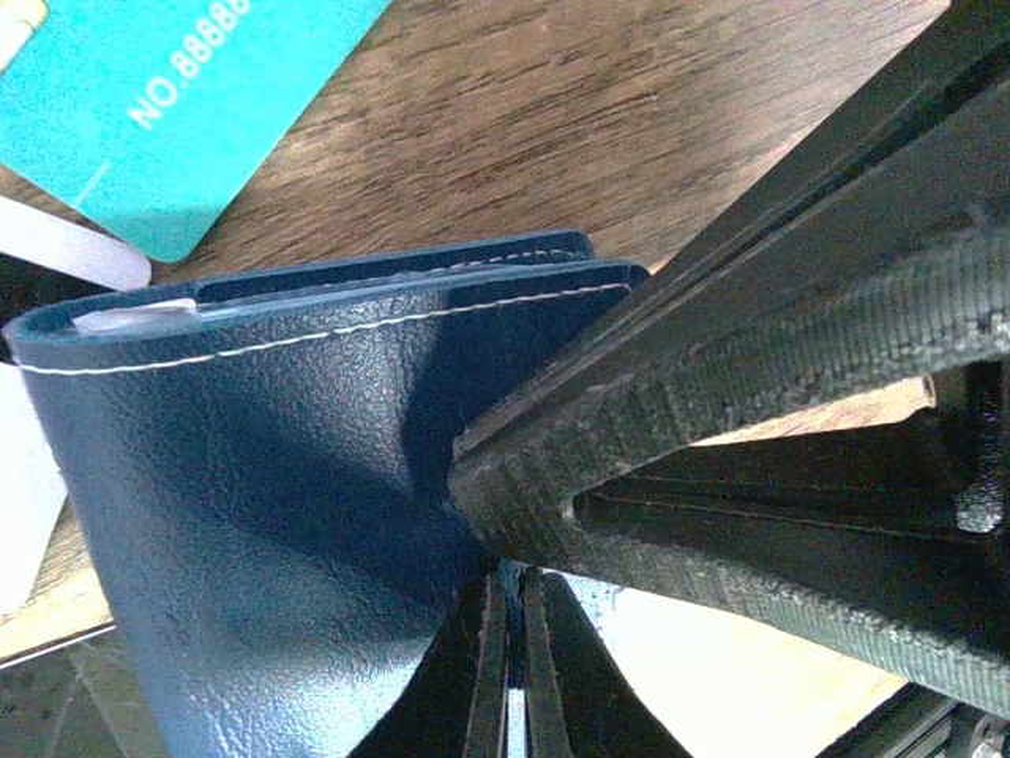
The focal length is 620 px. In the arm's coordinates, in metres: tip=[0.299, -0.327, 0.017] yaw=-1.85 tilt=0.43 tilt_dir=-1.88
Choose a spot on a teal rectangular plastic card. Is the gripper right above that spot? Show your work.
Teal rectangular plastic card: at (145, 109)
Where the gripper would land: (480, 554)
Offset right in the image: about -0.035 m
Offset up in the image: about 0.071 m
Image right, in the arm's axes = (cos(yaw), sin(yaw)) = (cos(-1.85), sin(-1.85)) = (-0.276, -0.961)
Image up, in the arm's axes = (-sin(yaw), cos(yaw)) = (0.961, -0.276)
Move = offset right * image right + offset up * image up = -0.035 * (-0.276, -0.961) + 0.071 * (0.961, -0.276) = (0.078, 0.014) m
New position = tip + move = (0.299, -0.327) + (0.078, 0.014) = (0.377, -0.313) m
Distance to move = sqrt(0.078^2 + 0.014^2) = 0.079 m
Lined up (within 0.02 m)? 0.079 >= 0.02, so no
